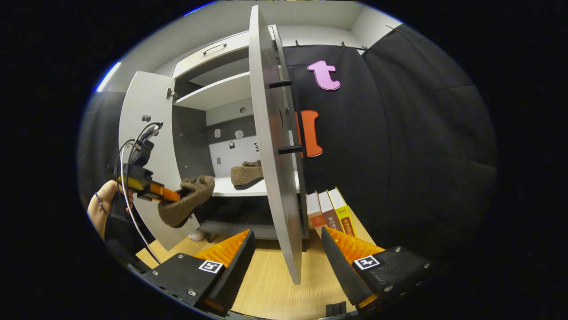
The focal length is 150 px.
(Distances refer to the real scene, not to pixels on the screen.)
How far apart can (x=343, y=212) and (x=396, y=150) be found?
0.697 m

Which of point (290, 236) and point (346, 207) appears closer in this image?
point (290, 236)

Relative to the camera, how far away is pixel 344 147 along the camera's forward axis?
2.634 feet

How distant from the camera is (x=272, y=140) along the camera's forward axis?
0.149m

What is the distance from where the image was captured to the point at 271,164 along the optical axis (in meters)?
0.148

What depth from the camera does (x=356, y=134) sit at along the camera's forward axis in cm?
77.7

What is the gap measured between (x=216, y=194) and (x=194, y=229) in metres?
0.281

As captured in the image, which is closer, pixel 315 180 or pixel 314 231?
pixel 314 231

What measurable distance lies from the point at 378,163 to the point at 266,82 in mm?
908

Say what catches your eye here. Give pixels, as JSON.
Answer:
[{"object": "wooden tabletop", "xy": [270, 284]}, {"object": "held shoe", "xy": [186, 199]}]

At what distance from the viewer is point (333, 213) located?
387mm

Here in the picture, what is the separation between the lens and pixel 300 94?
774 mm

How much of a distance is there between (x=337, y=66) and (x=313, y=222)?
3.432 ft

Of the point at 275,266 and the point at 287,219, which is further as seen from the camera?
the point at 275,266

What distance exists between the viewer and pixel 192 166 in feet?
1.969

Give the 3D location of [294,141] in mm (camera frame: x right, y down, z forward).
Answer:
(29, -70, 385)

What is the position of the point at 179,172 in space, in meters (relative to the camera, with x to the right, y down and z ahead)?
(-0.466, 0.044, 0.503)

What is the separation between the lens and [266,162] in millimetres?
148
